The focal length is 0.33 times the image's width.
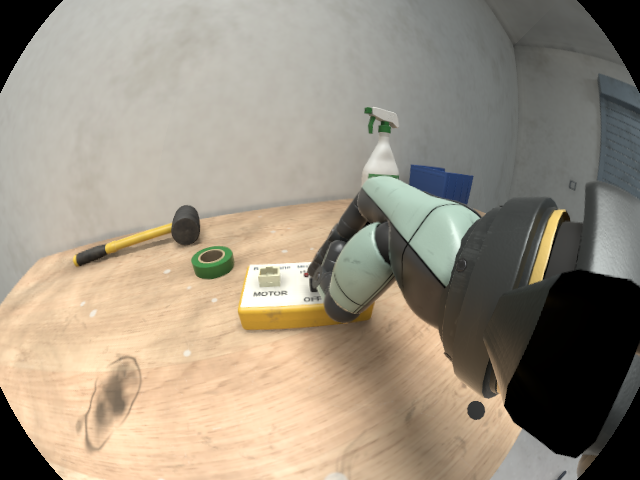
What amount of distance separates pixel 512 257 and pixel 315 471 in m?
0.152

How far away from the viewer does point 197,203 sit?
46.2 centimetres

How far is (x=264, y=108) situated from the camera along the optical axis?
1.457 ft

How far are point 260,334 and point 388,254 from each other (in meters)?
0.154

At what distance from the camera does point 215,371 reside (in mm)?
138

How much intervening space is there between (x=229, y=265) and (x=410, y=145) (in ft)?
2.489

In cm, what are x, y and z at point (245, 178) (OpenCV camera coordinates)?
(-18.8, -15.5, 49.8)

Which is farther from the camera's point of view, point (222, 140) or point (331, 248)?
point (222, 140)

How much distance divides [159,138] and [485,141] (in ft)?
5.521

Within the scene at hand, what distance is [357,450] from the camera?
88mm

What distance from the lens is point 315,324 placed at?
7.50 inches

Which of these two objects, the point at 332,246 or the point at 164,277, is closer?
the point at 332,246

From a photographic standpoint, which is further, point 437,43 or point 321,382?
point 437,43

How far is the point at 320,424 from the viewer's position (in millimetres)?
107

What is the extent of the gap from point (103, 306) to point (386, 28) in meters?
1.031

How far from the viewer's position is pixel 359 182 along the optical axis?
26.32 inches

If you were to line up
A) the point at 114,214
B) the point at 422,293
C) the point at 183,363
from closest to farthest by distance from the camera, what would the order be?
the point at 422,293
the point at 183,363
the point at 114,214

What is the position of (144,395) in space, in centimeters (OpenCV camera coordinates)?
(-14.4, 12.8, 9.7)

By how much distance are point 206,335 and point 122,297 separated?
0.161 m

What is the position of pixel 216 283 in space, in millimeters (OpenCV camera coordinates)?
(-134, 56, 248)

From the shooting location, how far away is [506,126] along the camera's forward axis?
1157 millimetres

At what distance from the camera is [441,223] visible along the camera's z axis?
61 mm

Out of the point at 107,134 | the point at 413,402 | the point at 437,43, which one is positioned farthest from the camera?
the point at 437,43
